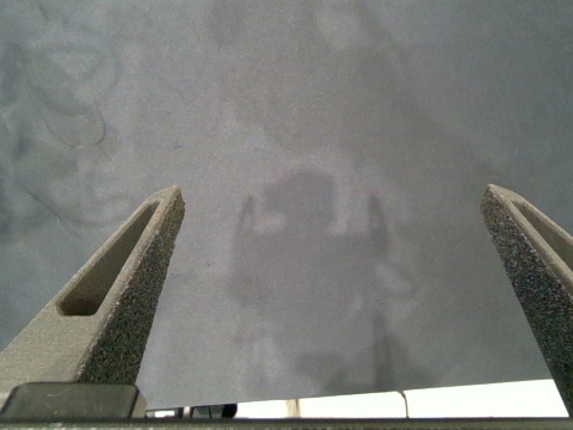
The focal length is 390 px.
What depth would a depth sensor at the camera report for the point at [127, 118]? A rough figure will do.
=> 13 inches
The point at [306, 148] is how far from the point at [413, 44]? A rough figure will do.
=> 5 inches
Q: distance between the point at [306, 134] and the point at [151, 129]? A rough figure will do.
=> 5 inches
What's the camera depth reading for the point at [306, 148]? A rough figure will do.
=> 13 inches
